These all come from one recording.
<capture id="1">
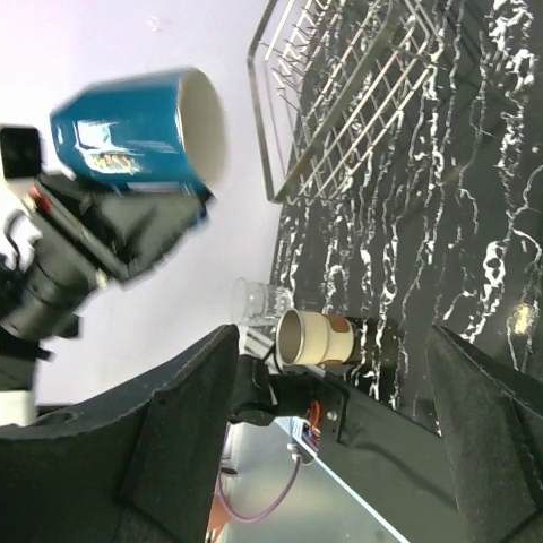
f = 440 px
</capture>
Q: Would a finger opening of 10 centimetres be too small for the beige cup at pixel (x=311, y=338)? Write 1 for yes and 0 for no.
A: 0
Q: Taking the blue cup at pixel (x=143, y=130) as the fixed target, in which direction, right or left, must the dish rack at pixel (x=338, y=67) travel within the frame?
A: left
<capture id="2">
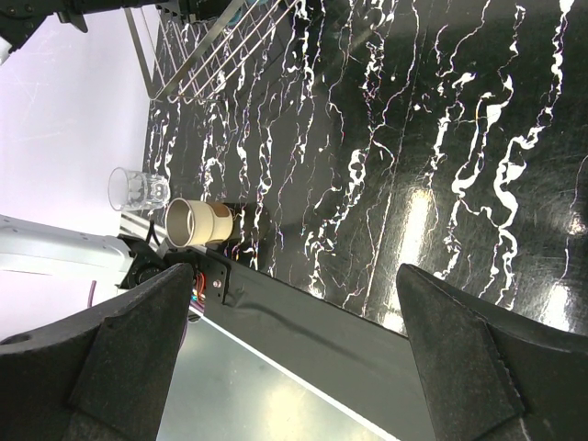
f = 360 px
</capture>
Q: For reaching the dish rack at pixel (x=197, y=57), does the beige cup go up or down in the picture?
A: up
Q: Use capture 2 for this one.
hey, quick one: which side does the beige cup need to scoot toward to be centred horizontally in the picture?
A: right
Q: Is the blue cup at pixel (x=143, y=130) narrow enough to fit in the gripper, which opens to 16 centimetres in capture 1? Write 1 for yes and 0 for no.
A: 1
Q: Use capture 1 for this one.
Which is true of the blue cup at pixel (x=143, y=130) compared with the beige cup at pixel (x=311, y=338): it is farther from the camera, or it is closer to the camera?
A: closer
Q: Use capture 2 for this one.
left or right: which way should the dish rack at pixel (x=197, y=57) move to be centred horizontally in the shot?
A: right
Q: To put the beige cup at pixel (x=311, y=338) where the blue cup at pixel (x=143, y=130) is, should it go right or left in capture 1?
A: left
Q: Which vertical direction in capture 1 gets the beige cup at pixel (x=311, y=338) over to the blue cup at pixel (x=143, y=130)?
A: up
